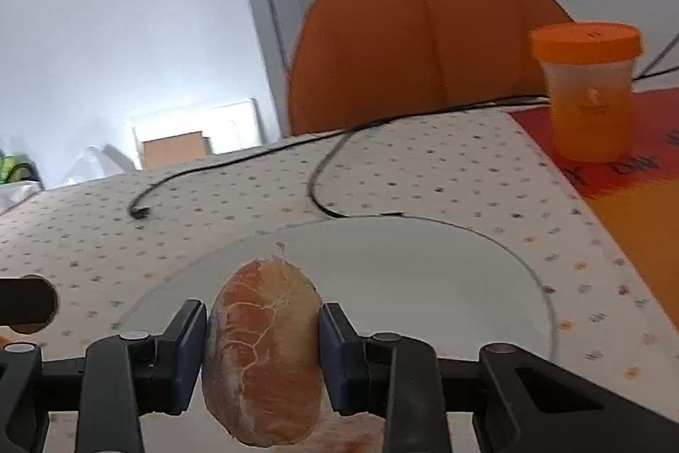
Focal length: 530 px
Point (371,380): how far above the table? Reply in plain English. Its height is 10.2 cm.
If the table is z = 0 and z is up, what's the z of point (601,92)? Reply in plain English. It's 5.6 cm up.
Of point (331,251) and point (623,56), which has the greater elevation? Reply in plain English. It's point (623,56).
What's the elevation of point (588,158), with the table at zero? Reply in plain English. It's 0.0 cm up.
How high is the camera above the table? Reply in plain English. The camera is at 17.1 cm.
